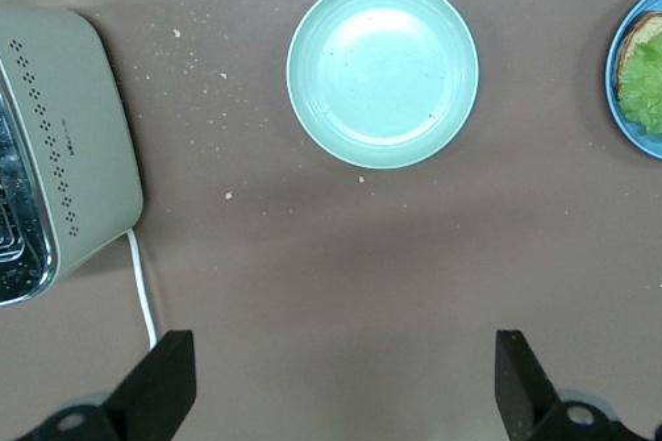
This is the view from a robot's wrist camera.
Which way should a virtual pan shift the view, right or left, so that the toaster drifts toward the centre?
a) left
b) right

a)

Which half of the frame is the worse place to drop a tool that must not touch the toaster, left or right?
a) left
b) right

a)

